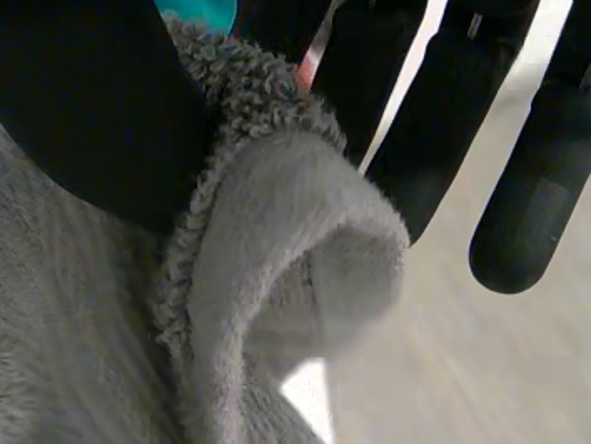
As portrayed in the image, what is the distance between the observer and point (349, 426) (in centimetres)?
67.7

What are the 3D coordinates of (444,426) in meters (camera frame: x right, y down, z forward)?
(0.148, 0.203, 0.636)

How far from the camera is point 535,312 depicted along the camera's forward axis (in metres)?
0.676

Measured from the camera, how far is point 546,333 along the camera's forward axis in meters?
0.657

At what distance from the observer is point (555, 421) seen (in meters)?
0.597

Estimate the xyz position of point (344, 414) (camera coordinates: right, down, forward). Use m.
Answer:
(0.053, 0.206, 0.689)

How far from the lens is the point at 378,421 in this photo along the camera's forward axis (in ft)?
2.195

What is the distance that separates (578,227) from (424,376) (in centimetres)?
23.8

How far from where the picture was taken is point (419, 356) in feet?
2.288

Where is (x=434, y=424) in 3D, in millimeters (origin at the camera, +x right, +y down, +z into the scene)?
(139, 203, 642)

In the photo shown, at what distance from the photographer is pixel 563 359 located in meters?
0.632

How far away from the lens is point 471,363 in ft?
2.196

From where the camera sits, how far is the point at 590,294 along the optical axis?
0.664 meters
